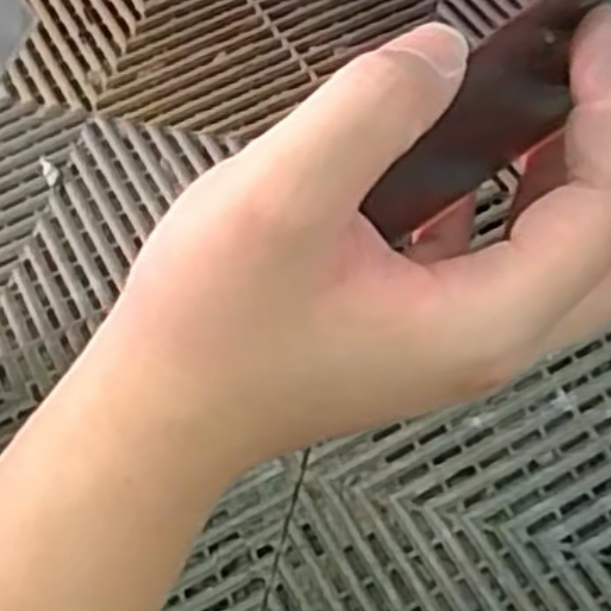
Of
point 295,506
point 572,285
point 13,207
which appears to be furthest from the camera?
point 13,207

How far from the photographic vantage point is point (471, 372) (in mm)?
224

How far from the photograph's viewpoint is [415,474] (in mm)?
529

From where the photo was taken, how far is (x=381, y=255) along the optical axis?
22.3 centimetres

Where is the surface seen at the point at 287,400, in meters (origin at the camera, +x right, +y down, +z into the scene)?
(-0.004, 0.021, 0.222)

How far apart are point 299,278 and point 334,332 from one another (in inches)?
0.57

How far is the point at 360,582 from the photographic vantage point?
0.505 metres

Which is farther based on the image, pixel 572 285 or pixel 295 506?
pixel 295 506

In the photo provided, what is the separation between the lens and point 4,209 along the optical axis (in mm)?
627

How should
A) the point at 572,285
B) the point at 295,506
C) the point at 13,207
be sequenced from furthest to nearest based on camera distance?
the point at 13,207 > the point at 295,506 > the point at 572,285

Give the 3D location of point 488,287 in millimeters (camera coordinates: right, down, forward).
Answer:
(40, -4, 222)

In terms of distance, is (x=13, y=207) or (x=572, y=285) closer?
(x=572, y=285)

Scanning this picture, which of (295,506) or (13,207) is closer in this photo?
(295,506)

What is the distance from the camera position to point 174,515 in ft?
0.764

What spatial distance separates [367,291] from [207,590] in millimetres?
328

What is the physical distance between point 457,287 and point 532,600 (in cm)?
31.9

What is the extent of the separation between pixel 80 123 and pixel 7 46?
0.315 metres

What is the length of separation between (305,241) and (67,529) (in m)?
0.085

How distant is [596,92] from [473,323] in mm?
64

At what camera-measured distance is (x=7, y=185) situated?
0.637 meters

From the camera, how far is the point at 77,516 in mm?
224

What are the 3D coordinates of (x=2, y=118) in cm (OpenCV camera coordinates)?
(-20.9, -12.9, 66.3)

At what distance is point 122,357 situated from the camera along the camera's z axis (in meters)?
0.229
